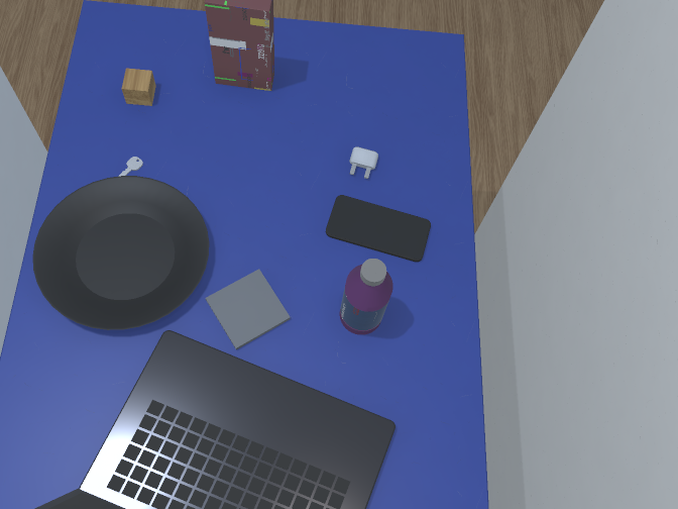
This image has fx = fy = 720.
Tell me the distance from the viewpoint to the tile near (x=247, y=309). (Unit: m) Round it.
0.96
Which is nearer in depth, the box near (x=242, y=41) or the laptop near (x=230, y=440)?
laptop
What's the distance from my viewpoint to the charger near (x=363, y=160)? (Unit: m) Round it.
1.06
Let me know the depth of pixel (x=669, y=49). (Unit: m) Round it.
0.90
